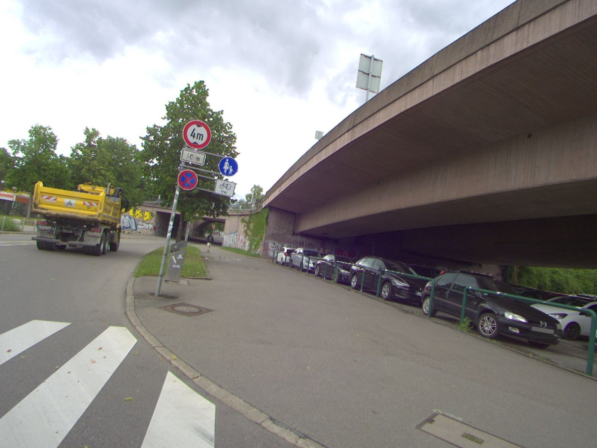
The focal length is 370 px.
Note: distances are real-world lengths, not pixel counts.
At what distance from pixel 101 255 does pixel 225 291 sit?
395 inches

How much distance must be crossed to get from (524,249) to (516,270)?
2191 cm

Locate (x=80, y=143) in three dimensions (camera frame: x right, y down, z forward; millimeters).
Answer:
(-28407, -10128, 47255)

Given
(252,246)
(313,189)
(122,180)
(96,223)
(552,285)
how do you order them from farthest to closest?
(552,285) → (122,180) → (252,246) → (313,189) → (96,223)

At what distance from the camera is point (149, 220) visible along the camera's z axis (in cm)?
6743

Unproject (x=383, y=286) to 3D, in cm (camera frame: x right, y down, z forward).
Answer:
(306, 217, 1335)

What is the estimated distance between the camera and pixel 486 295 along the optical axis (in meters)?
8.98

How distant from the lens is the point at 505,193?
1424 cm

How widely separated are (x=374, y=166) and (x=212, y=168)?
8850 millimetres

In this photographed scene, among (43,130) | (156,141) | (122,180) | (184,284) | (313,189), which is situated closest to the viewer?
(184,284)

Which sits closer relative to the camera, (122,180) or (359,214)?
(359,214)

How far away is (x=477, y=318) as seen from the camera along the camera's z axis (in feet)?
29.1

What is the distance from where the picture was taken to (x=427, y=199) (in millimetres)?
18208

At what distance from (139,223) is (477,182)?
63.6 m

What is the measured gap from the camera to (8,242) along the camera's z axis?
16.9 m

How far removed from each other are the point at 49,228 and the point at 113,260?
2.73m

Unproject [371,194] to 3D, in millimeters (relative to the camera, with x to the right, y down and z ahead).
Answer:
(4640, -1793, 23881)

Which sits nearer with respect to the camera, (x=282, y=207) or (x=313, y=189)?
(x=313, y=189)

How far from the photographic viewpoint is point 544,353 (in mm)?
7915

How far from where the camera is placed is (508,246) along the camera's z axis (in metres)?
27.3

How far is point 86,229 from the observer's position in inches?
604

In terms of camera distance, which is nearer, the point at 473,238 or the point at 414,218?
the point at 414,218

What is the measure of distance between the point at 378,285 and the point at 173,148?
12469 millimetres
